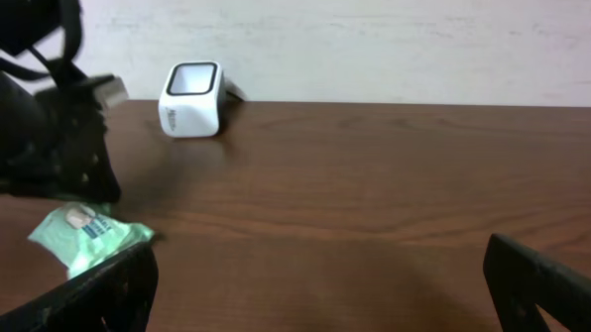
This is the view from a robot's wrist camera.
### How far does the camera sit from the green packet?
296 millimeters

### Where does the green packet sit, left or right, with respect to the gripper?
left

